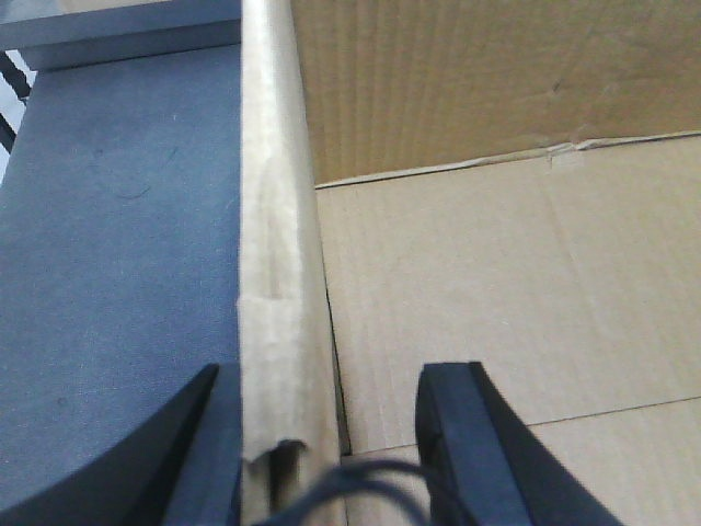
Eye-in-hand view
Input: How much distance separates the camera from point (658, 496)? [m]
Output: I'd say 0.244m.
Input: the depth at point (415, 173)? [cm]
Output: 33.0cm, roughly.
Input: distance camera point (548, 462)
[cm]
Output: 7.4cm or so.
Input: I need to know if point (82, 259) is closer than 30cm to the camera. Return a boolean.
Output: false
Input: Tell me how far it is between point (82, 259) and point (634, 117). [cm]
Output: Estimated: 52.1cm.
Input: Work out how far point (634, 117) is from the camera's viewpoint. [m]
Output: 0.312m, roughly.
